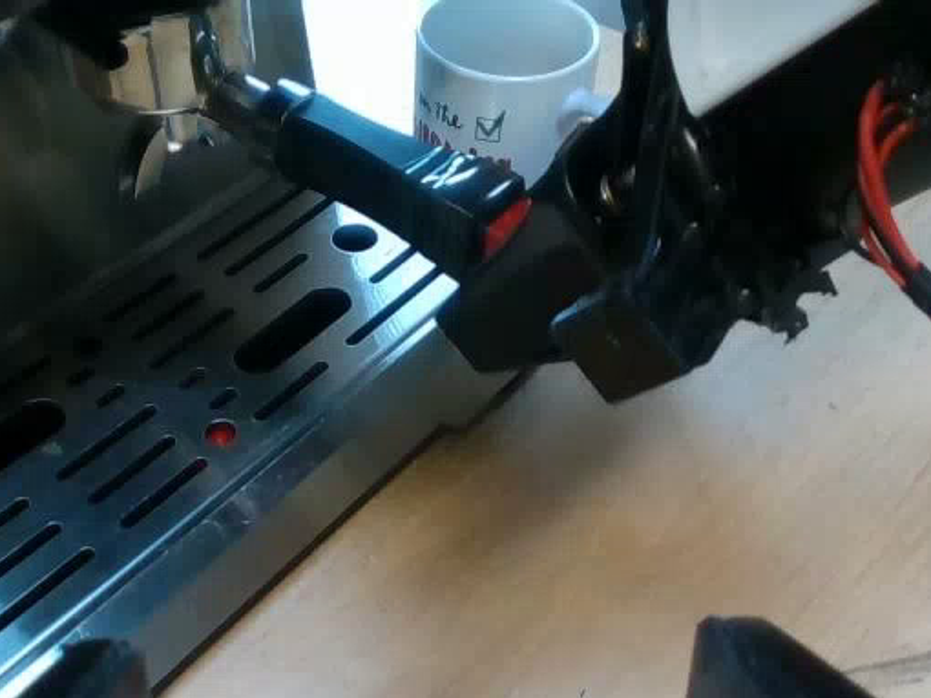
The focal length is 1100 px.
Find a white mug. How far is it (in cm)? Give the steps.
Pixel: (468, 108)
Edges: (417, 92), (592, 92)
Size in pixels = 592 - 417 = 175 px
Physical size ~ 7.7 cm
Depth = focal length * physical size / size in pixels = 1100 * 7.7 / 175 = 48.4 cm
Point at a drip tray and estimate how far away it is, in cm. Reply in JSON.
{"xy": [123, 474], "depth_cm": 36.9}
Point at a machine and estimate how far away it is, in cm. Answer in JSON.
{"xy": [135, 306], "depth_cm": 42.3}
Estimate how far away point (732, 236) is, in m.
0.227
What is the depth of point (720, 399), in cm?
47.3
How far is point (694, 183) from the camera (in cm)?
22.1
